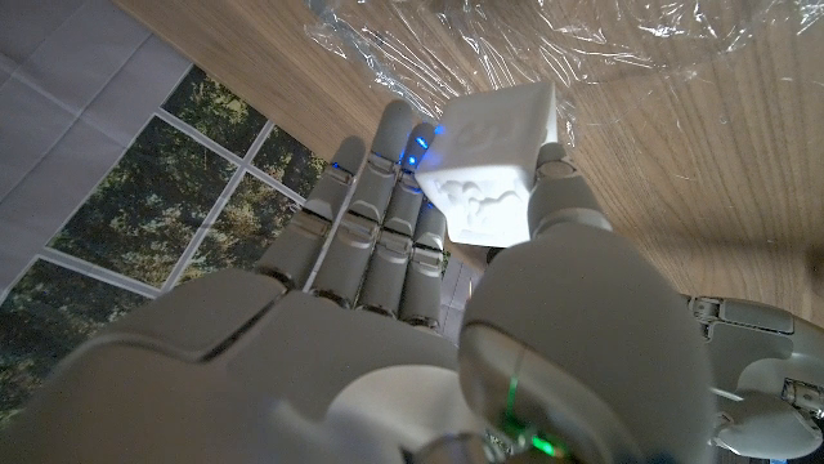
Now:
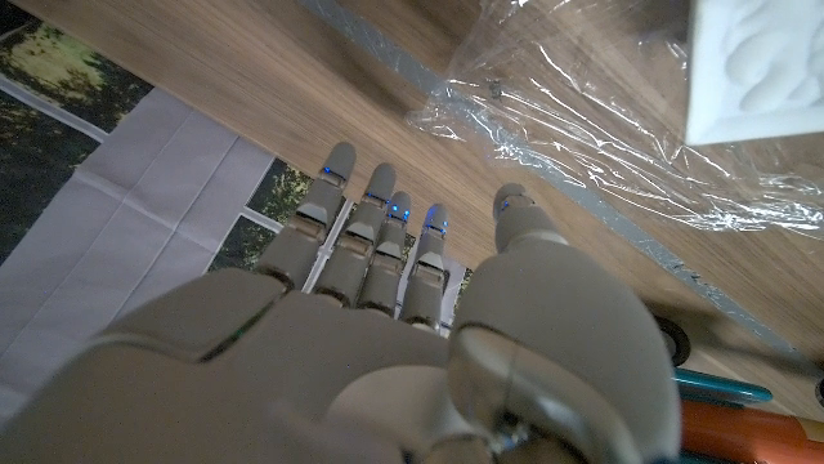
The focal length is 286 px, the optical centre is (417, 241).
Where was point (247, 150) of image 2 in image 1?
[162, 50]
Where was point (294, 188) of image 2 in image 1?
[213, 99]
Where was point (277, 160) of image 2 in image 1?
[195, 67]
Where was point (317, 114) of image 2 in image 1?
[240, 27]
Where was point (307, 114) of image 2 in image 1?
[230, 25]
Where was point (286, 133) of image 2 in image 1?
[207, 40]
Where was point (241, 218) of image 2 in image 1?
[155, 118]
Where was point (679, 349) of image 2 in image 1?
hidden
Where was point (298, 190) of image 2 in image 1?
[217, 101]
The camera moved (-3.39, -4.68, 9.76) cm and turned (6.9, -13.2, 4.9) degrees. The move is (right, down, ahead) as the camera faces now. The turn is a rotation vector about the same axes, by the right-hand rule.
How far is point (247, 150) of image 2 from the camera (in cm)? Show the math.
In image 1: (162, 50)
Lens distortion: small, but non-square pixels can throw off triangulation
Depth ≈ 38.7 cm
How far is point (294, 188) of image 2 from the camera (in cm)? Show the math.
In image 1: (213, 99)
Lens distortion: small, but non-square pixels can throw off triangulation
Depth ≈ 40.4 cm
